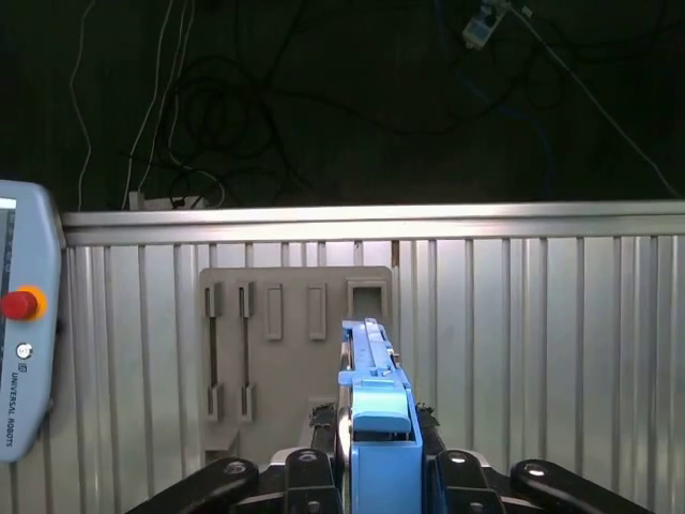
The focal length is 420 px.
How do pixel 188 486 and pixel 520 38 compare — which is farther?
pixel 520 38

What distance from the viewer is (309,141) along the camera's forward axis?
1.279m

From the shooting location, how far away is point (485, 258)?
1.497ft

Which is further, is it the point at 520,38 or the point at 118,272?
the point at 520,38

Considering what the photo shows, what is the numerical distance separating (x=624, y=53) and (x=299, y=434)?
1424mm

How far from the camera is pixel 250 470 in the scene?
4.13 inches

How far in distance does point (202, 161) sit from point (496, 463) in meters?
1.160

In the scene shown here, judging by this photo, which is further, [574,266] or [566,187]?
[566,187]

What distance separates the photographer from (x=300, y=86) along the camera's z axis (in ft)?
4.170

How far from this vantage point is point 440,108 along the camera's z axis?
1261 millimetres

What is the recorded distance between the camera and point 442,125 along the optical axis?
4.145 ft

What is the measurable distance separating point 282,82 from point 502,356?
1.097 meters

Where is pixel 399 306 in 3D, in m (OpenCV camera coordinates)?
(0.062, 0.048, 0.461)

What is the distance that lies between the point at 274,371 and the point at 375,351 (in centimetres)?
29.5

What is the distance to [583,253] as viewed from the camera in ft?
1.486

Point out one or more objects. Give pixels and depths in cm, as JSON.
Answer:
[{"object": "ribbed metal table", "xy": [535, 343], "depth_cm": 45.8}, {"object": "grey fixture plate", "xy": [294, 343], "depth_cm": 45.5}, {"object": "teach pendant", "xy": [21, 333], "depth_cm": 43.4}, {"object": "disk", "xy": [345, 437], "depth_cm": 13.3}]

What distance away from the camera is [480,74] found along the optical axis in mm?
1251

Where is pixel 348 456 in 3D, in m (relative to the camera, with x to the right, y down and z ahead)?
(0.002, 0.059, 0.129)
